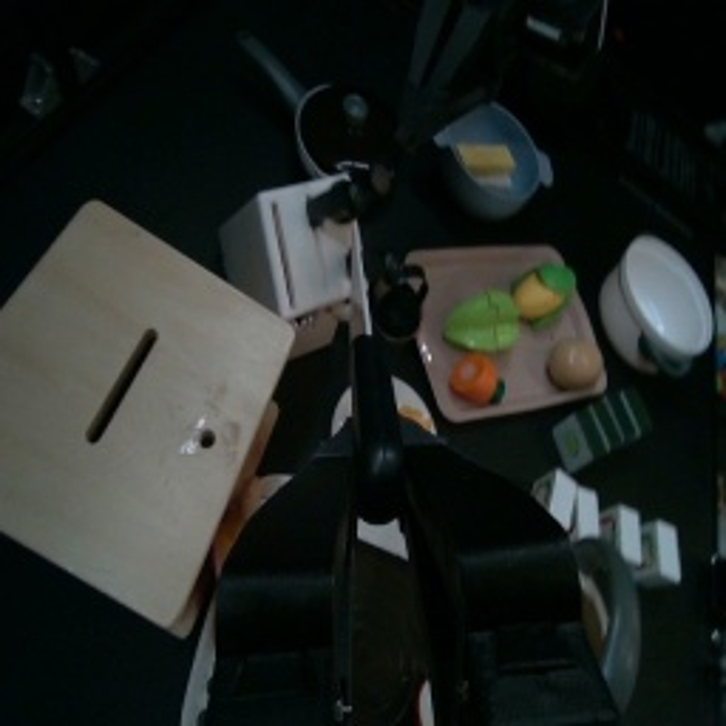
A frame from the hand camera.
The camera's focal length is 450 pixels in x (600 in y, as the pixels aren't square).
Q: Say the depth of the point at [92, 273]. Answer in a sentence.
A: The point at [92, 273] appears at a camera distance of 10.3 inches.
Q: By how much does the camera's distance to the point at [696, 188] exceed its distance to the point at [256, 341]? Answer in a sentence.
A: Along the optical axis, the point at [696, 188] lies beyond the point at [256, 341] by 14.5 inches.
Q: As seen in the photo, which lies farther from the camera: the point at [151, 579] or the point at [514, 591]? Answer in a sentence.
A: Of the point at [151, 579] and the point at [514, 591], the one with the larger depth is the point at [151, 579].
